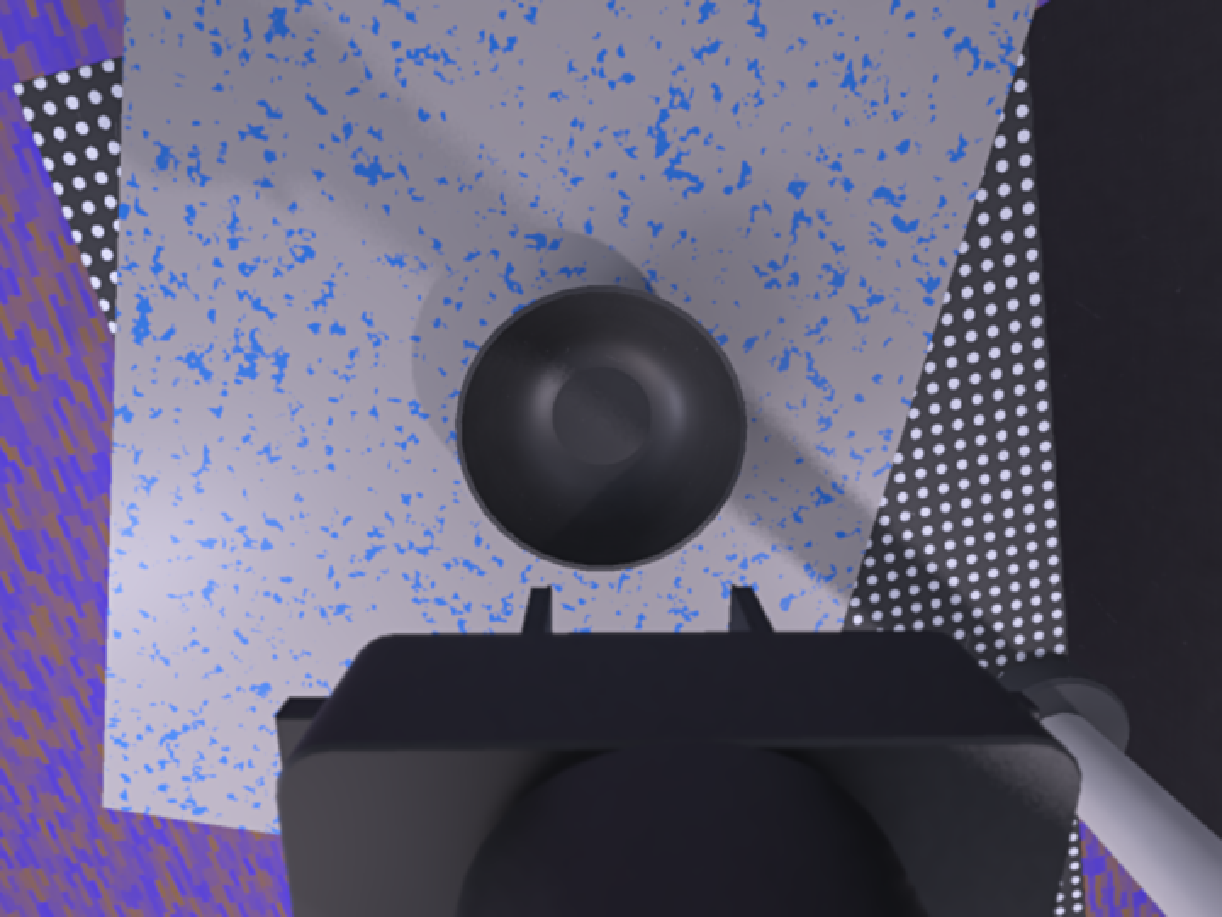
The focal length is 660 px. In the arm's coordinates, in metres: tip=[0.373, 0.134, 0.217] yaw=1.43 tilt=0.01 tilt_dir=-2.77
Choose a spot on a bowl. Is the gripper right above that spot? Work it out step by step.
Bowl: at (601, 428)
Where the gripper would land: (618, 429)
Error right in the picture ~ -0.009 m
Error up in the picture ~ 0.001 m
Picture right, in the arm's axes = (cos(yaw), sin(yaw)) = (cos(1.43), sin(1.43)) = (0.140, 0.990)
Picture up, in the arm's axes = (-sin(yaw), cos(yaw)) = (-0.990, 0.140)
Move = error right * picture right + error up * picture up = -0.009 * (0.140, 0.990) + 0.001 * (-0.990, 0.140) = (-0.002, -0.009) m
New position = tip + move = (0.373, 0.134) + (-0.002, -0.009) = (0.371, 0.125) m
Length of the move = sqrt((-0.002)**2 + (-0.009)**2) = 0.009 m
Lined up (within 0.02 m)? 0.009 < 0.02, so yes
